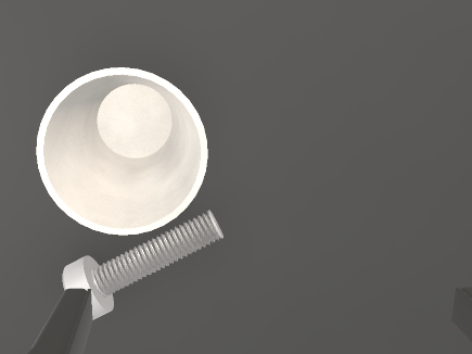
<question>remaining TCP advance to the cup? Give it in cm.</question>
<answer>Around 19.3 centimeters to go.</answer>
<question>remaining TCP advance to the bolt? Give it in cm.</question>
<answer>Around 16.9 centimeters to go.</answer>
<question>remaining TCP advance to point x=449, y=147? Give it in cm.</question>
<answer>Around 20.3 centimeters to go.</answer>
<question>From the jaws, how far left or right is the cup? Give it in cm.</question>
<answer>6.0 centimeters left or so.</answer>
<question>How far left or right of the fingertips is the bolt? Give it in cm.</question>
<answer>I'd say 5.0 centimeters left.</answer>
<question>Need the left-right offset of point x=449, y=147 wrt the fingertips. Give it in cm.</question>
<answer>Roughly 14.9 centimeters right for point x=449, y=147.</answer>
